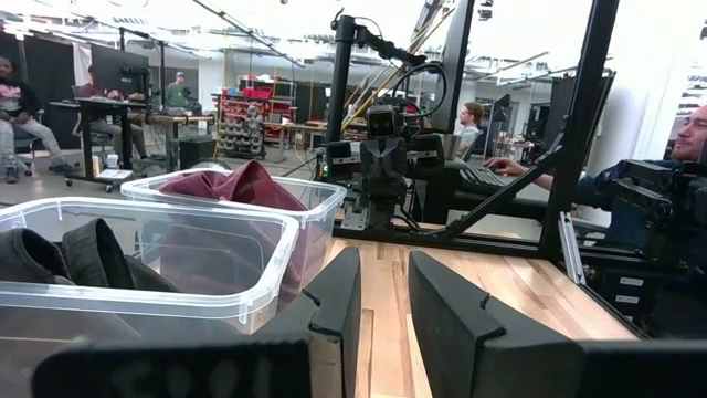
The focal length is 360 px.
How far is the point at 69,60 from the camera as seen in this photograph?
403.0 cm

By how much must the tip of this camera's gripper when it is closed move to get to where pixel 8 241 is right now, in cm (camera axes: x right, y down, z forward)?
(-22.9, 0.5, 11.3)

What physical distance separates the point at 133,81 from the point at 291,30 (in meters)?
1.960

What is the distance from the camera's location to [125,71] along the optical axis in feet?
13.280

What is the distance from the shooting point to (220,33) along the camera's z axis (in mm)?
4548

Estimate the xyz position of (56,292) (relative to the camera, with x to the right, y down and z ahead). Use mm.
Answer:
(-182, 54, 214)

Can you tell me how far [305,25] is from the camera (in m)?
4.437

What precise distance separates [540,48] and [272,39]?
10.533 feet

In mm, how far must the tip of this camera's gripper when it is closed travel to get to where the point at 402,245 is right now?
484

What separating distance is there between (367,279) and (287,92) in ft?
14.758

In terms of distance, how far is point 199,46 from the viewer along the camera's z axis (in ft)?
15.152

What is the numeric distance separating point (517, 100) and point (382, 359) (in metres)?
4.532

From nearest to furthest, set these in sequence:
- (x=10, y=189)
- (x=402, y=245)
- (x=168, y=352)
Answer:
(x=168, y=352) < (x=402, y=245) < (x=10, y=189)

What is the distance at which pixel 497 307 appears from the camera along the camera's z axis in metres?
0.070

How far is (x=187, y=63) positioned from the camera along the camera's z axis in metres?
4.711

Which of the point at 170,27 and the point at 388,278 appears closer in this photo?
the point at 388,278

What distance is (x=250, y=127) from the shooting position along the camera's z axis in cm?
443.2

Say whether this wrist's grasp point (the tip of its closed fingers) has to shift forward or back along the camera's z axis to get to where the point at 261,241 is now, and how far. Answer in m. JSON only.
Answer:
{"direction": "forward", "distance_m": 0.325}

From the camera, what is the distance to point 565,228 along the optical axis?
0.657 meters

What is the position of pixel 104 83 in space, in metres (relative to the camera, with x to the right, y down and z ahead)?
(-2.787, -1.315, 3.910)

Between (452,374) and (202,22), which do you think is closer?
(452,374)

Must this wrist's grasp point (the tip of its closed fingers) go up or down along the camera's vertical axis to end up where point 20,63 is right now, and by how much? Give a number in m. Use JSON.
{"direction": "up", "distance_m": 1.450}

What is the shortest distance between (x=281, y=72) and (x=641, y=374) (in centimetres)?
510.3

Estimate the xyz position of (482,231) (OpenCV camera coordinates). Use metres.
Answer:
(0.226, 0.052, 0.642)

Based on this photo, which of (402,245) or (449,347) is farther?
(402,245)

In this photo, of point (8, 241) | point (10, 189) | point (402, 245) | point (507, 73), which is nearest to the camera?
point (8, 241)

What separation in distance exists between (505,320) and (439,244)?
547mm
